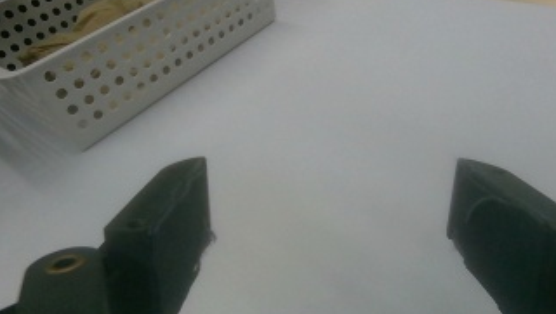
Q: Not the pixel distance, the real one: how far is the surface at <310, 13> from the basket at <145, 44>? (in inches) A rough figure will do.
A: 8 inches
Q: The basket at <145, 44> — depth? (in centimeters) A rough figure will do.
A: 33 centimeters
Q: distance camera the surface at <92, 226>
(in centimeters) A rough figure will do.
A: 26 centimeters
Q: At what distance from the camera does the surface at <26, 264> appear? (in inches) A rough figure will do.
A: 10 inches
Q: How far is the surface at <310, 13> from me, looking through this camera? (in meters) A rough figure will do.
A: 0.45 meters
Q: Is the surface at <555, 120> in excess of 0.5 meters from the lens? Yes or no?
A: No
